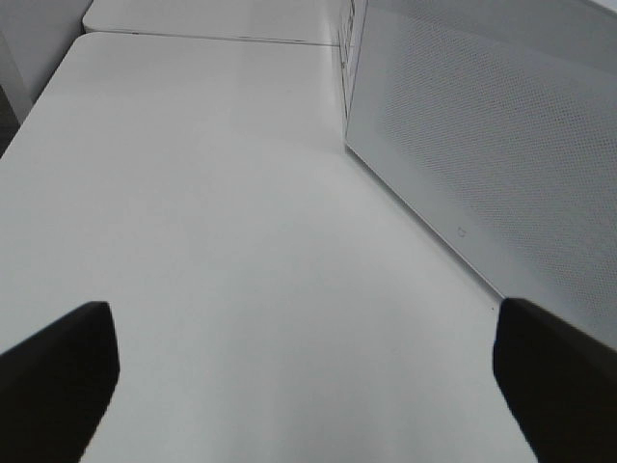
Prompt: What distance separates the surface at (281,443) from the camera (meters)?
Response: approx. 0.329 m

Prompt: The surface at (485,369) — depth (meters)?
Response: approx. 0.375 m

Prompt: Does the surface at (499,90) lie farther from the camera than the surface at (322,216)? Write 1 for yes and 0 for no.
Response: 0

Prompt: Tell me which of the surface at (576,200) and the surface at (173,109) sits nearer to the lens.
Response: the surface at (576,200)

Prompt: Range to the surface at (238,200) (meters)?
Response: approx. 0.484 m

